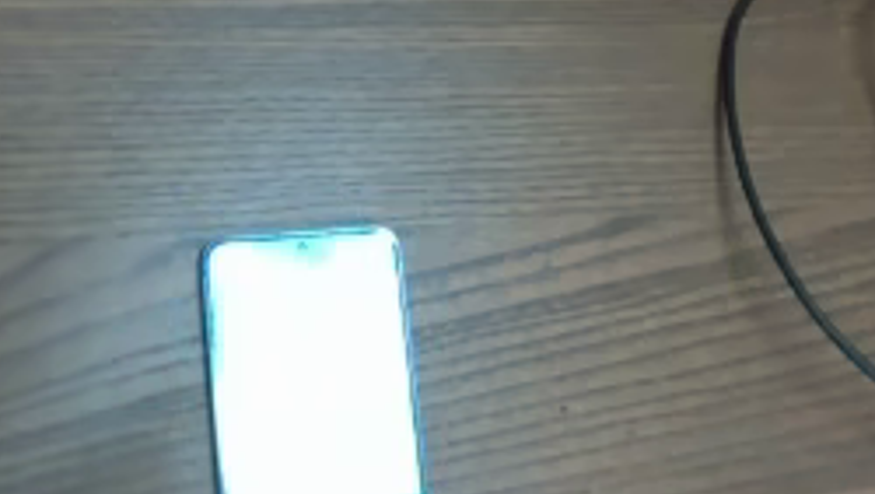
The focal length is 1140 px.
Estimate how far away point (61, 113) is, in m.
0.43
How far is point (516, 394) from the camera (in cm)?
44.3
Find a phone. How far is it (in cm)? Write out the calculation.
Pixel: (316, 425)
Endpoints: (218, 467), (416, 447)
Apparent size = sqrt((416 - 218)**2 + (467 - 447)**2) = 199 px
Real size ~ 7.3 cm
Depth = focal length * real size / apparent size = 1140 * 7.3 / 199 = 41.8 cm
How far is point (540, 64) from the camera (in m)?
0.48
